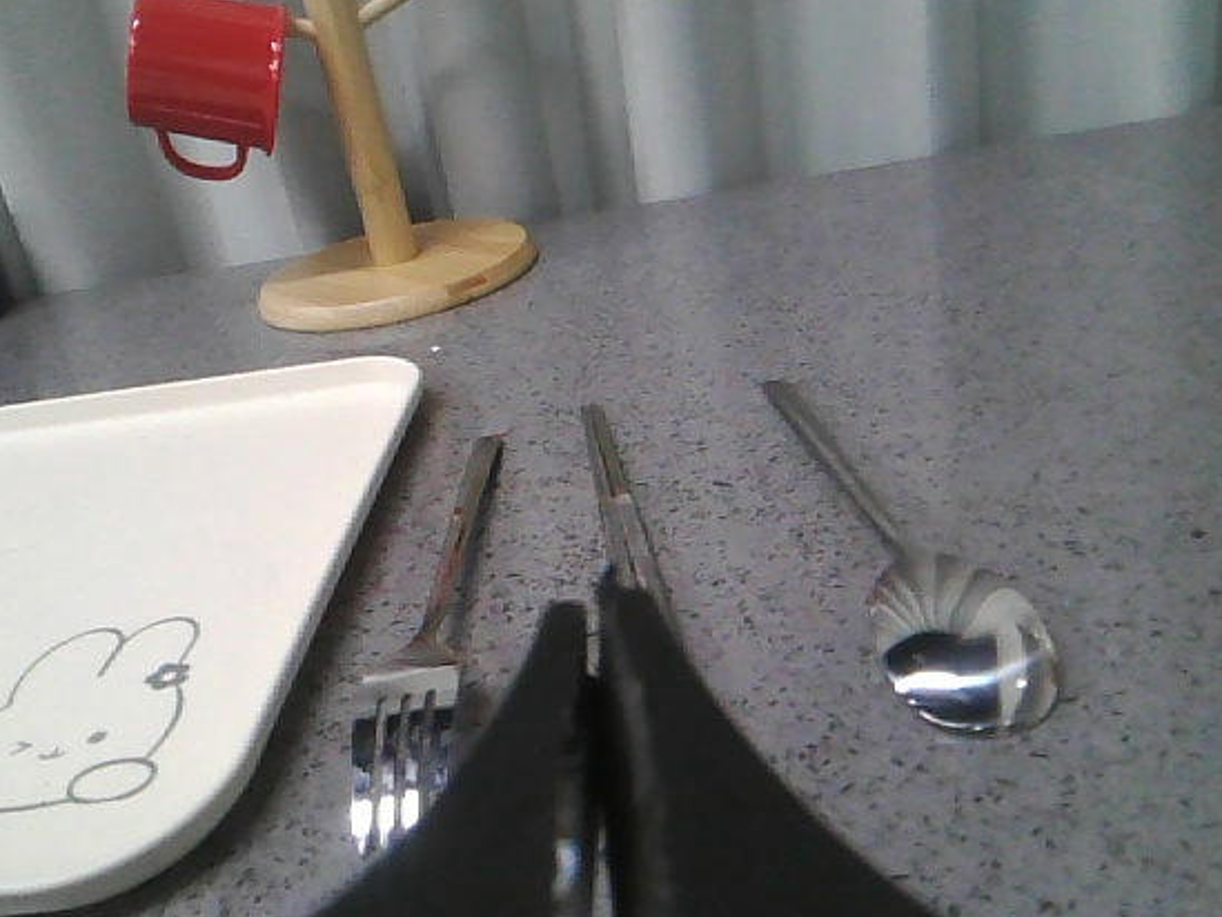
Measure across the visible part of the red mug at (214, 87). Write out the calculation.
Actual span ≈ 6.7 cm
Edges: (128, 77), (278, 95)
Span in the image = sqrt((278 - 128)^2 + (95 - 77)^2) = 151 px
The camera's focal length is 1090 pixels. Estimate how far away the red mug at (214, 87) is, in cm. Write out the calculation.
Distance = focal length * actual span / span in the image = 1090 * 6.7 / 151 = 48.4 cm
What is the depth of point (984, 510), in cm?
29.9
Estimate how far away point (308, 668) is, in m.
0.28
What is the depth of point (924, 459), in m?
0.33
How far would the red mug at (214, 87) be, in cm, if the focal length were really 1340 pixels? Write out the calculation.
Distance = focal length * actual span / span in the image = 1340 * 6.7 / 151 = 59.5 cm
